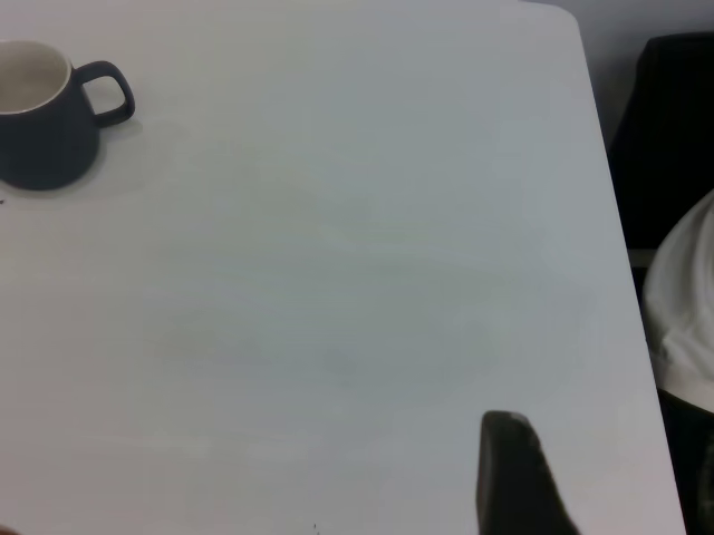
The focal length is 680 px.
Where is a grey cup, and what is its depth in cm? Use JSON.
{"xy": [38, 127], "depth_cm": 49.8}
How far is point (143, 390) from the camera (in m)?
0.476
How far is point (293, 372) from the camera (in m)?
0.492
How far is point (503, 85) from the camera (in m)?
0.666
